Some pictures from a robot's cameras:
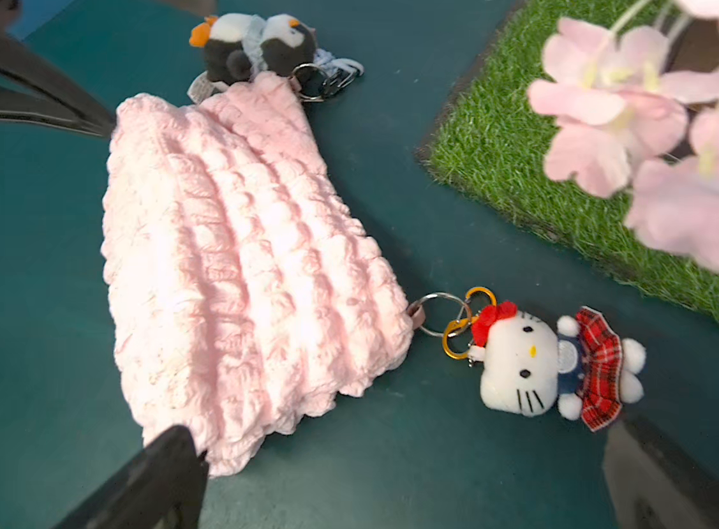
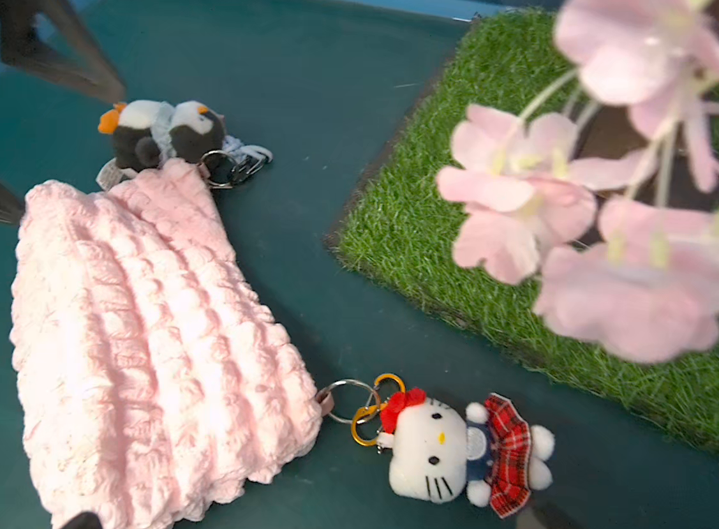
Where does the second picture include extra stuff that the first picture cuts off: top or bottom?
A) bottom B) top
B
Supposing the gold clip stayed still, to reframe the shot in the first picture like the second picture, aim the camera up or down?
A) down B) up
B
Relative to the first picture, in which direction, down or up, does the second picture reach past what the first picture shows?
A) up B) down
A
